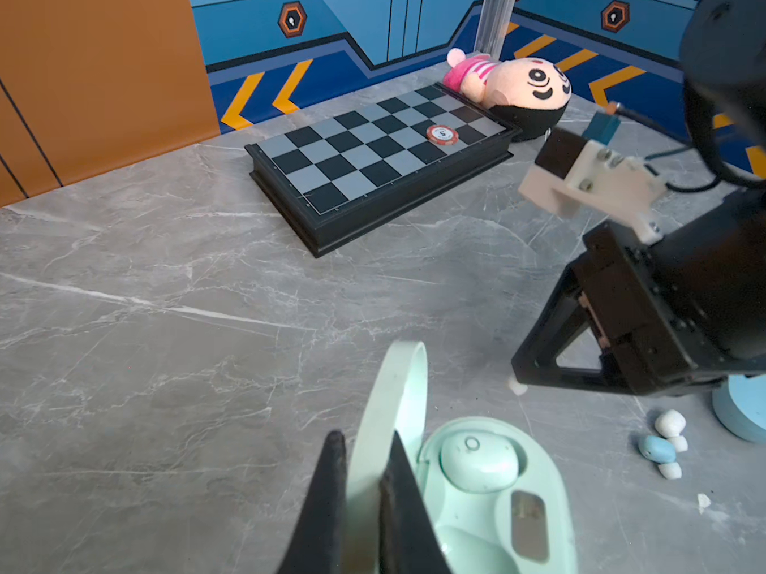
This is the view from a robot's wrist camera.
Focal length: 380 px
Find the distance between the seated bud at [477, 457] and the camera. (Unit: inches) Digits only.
4.3
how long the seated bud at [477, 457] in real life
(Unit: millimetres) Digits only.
22
